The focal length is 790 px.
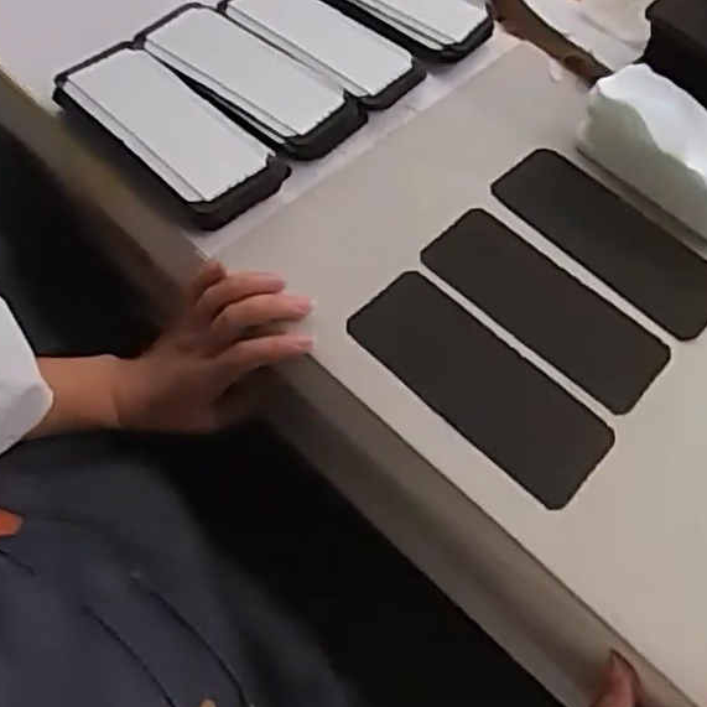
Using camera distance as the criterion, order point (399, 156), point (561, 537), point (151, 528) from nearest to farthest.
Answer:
point (561, 537), point (151, 528), point (399, 156)

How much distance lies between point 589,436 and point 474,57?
0.326 meters

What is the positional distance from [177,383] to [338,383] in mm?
111

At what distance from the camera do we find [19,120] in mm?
582

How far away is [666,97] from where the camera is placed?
56.5 cm

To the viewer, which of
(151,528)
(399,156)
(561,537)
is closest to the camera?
(561,537)

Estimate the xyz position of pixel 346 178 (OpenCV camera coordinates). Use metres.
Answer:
(-0.005, -0.124, 0.551)

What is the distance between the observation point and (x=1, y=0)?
1.919 ft

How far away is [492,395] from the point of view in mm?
476

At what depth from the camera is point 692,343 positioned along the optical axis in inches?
20.45

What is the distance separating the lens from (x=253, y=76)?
55.3 cm

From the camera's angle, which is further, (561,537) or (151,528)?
(151,528)

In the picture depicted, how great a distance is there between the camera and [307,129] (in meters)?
0.537

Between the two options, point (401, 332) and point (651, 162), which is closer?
point (401, 332)

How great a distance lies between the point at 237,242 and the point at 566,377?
22.3 centimetres

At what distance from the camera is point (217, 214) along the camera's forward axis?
498 mm

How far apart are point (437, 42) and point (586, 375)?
0.297 metres

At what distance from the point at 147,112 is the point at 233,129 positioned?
5.8cm

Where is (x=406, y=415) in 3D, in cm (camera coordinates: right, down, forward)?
(3.1, 3.5, 46.7)

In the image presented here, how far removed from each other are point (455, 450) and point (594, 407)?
9.3 cm

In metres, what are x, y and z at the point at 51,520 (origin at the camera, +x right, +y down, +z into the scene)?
(-0.184, 0.100, 0.498)

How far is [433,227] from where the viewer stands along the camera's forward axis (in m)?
0.537

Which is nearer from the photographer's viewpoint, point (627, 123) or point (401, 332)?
point (401, 332)
